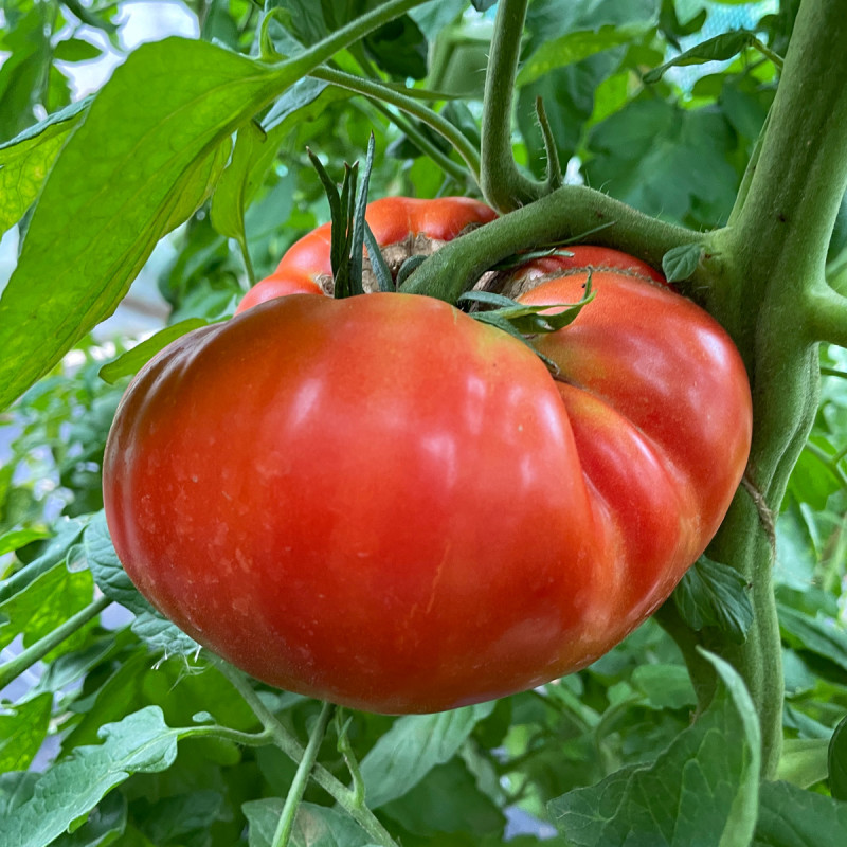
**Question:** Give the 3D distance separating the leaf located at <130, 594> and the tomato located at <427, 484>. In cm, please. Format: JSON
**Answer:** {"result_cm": 12.2}

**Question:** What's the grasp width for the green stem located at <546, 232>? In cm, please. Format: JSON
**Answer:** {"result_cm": 0.9}

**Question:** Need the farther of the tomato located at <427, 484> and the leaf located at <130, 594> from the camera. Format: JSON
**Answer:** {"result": "leaf"}

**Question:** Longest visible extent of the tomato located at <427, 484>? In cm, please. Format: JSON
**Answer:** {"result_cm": 10.4}

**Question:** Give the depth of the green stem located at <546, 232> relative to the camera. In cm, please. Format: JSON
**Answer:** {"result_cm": 23.8}

